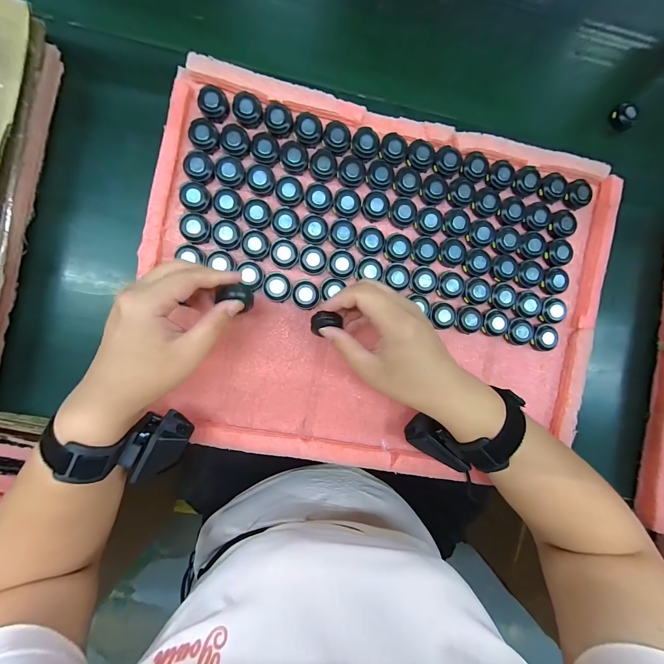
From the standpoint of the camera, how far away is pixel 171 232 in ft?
1.011

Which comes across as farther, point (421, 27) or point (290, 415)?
point (421, 27)

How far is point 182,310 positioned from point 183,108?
8.03 inches

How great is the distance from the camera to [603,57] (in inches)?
26.04

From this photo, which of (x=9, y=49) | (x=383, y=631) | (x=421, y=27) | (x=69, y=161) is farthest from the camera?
(x=421, y=27)

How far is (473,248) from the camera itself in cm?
32.9

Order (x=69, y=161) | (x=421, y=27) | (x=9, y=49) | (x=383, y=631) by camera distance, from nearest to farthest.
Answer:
(x=383, y=631) → (x=9, y=49) → (x=69, y=161) → (x=421, y=27)

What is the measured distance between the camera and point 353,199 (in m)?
0.308

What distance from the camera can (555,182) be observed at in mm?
327

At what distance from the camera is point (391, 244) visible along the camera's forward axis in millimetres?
315

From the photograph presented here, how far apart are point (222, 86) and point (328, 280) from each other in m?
0.224

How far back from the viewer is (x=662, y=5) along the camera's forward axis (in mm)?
569

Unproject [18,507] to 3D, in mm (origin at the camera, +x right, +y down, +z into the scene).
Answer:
(-236, 132, 223)

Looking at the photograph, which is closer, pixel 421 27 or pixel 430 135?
pixel 430 135

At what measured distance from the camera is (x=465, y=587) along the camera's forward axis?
24.7 cm

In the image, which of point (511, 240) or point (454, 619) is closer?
point (454, 619)

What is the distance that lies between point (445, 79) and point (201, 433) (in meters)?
1.176

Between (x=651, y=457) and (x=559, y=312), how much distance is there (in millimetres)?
218

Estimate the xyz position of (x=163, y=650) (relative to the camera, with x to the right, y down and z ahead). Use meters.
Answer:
(-0.104, 0.197, 0.183)

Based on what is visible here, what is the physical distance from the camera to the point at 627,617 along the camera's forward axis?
0.212 meters

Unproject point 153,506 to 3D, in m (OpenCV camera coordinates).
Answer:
(-0.553, 0.541, 0.918)

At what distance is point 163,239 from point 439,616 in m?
0.407

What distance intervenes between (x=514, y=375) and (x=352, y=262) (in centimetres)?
22.8
